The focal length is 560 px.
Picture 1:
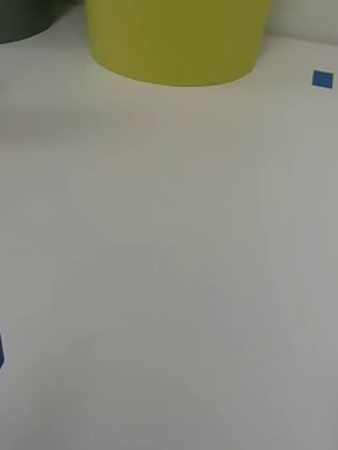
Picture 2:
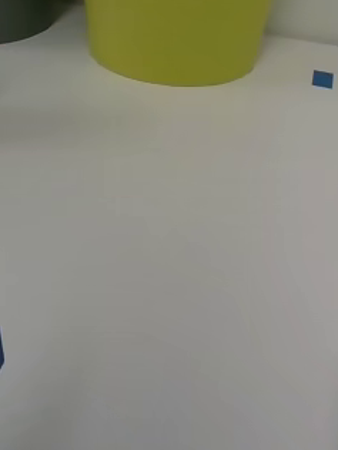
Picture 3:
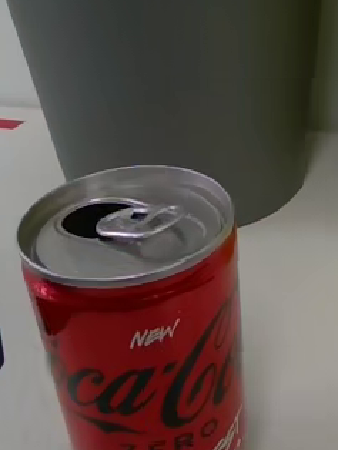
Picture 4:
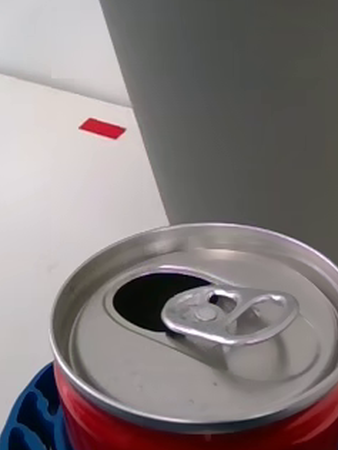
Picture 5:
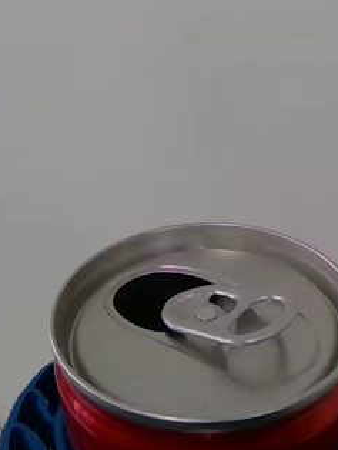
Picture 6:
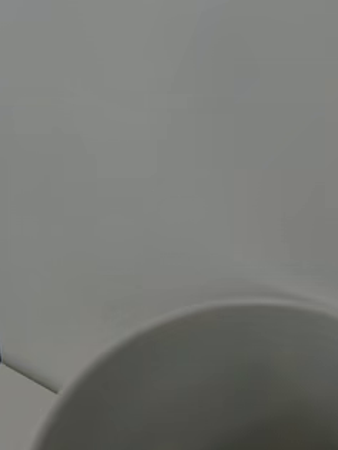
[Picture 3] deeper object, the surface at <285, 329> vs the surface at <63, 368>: the surface at <285, 329>
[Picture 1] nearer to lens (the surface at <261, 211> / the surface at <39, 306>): the surface at <39, 306>
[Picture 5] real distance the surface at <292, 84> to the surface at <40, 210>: 20.0 centimeters
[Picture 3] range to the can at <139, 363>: 12.6 centimeters
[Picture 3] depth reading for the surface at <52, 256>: 12.8 centimeters
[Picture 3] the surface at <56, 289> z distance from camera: 12.1 centimeters
